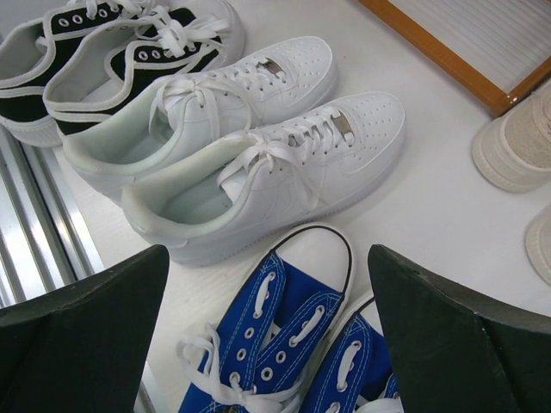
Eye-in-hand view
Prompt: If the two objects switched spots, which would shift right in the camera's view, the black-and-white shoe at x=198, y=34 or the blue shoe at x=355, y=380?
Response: the black-and-white shoe

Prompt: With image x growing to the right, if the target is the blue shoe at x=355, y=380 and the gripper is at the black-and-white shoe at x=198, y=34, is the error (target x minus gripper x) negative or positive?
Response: positive

